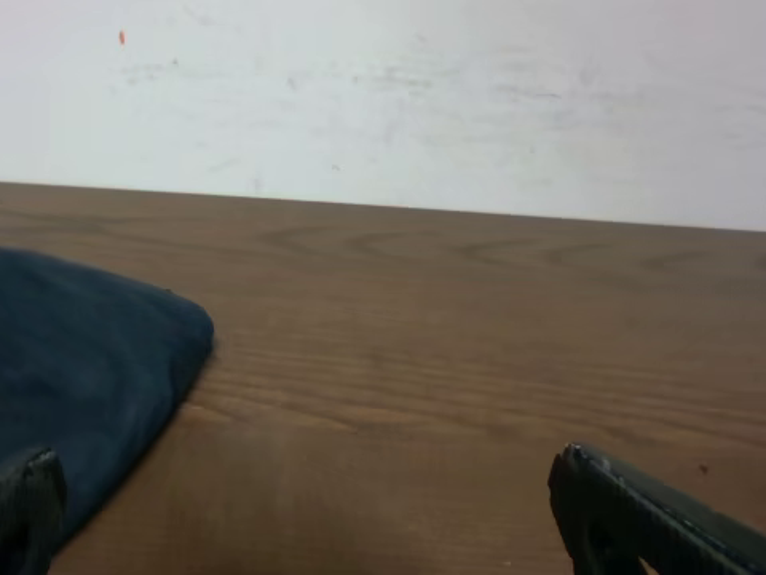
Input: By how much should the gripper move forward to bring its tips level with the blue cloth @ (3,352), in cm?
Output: 18.4 cm.
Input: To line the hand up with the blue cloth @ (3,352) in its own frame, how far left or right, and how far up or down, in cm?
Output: 18.0 cm left, 9.5 cm down.
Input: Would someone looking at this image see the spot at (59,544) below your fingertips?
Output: Yes.
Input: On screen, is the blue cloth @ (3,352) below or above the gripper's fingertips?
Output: Above.
